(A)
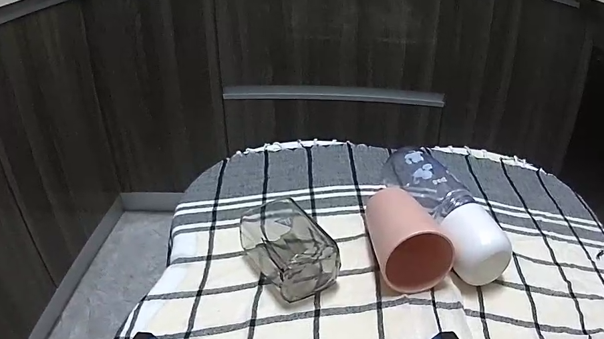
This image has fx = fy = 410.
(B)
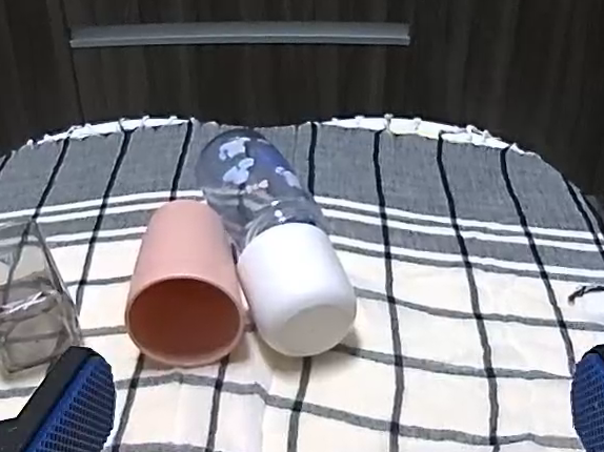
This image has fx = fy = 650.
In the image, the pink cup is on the left.
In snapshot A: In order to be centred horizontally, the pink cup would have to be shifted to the left.
